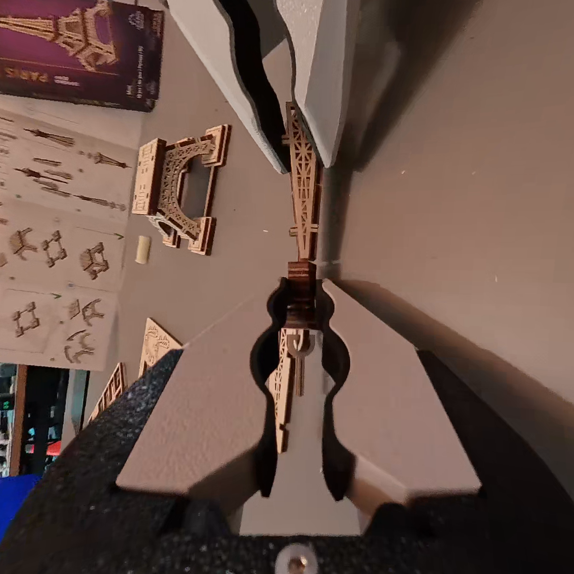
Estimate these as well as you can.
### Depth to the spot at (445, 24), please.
12.5 cm

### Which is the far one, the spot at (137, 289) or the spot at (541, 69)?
the spot at (137, 289)

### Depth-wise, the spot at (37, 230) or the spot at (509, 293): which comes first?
the spot at (509, 293)

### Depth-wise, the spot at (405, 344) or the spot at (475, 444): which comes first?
the spot at (475, 444)

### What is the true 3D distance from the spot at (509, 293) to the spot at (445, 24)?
9.2 cm

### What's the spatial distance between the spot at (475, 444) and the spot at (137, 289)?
36.5 cm

